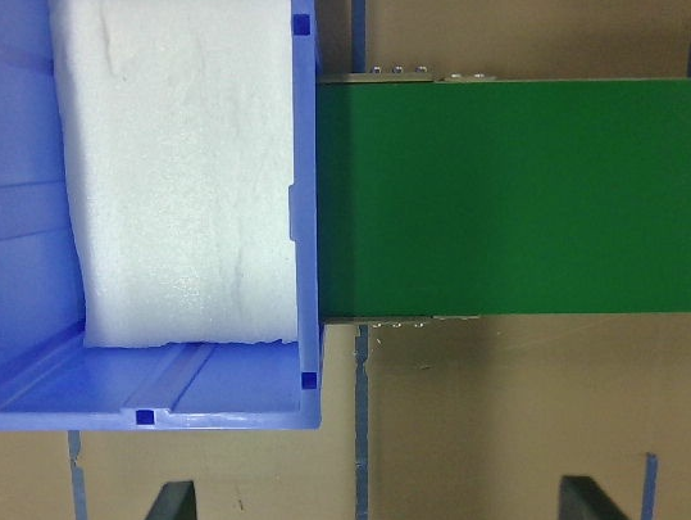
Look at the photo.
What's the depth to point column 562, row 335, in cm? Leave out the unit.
47.7
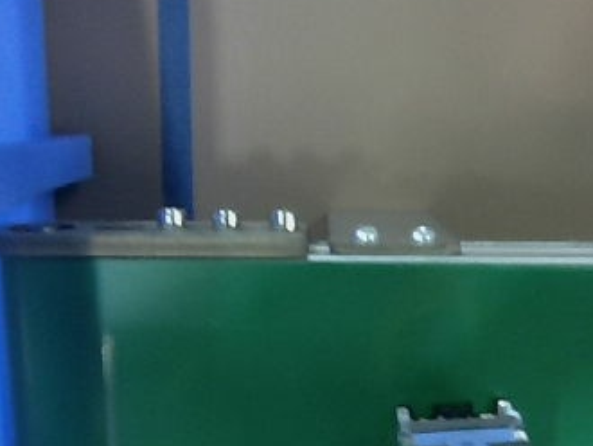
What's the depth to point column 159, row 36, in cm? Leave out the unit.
27.3
